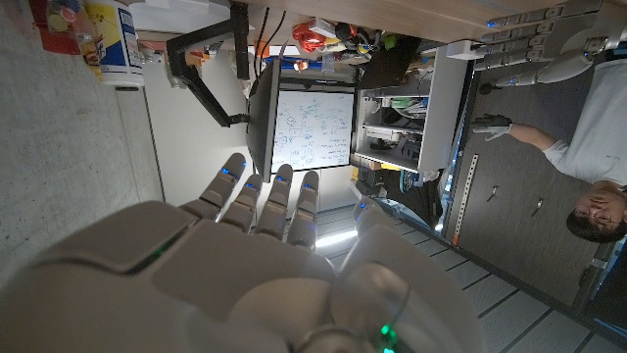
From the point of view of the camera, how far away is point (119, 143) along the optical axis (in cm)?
118.7

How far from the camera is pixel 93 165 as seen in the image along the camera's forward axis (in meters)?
0.874

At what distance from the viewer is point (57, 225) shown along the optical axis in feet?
2.043

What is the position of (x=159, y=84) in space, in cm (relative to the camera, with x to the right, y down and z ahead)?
(-131.8, -78.6, 190.9)

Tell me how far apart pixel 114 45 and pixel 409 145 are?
7.697 ft

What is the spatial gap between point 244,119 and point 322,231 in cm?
194.9

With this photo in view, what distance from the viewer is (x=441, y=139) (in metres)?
2.088

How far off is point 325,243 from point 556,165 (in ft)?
5.674

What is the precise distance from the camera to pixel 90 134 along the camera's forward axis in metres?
0.881

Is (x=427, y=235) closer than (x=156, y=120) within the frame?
No

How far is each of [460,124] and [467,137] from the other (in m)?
0.139

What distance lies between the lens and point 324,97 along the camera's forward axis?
2329 mm

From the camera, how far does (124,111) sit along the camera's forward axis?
134.9cm

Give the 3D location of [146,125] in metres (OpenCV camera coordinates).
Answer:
(-1.410, -0.454, 1.883)

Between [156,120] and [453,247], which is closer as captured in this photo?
[156,120]

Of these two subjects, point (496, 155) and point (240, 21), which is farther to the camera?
point (496, 155)

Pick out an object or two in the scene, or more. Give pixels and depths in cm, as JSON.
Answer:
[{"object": "whiteboard", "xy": [312, 127], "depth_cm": 235.4}]

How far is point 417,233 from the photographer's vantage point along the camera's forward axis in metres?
2.650
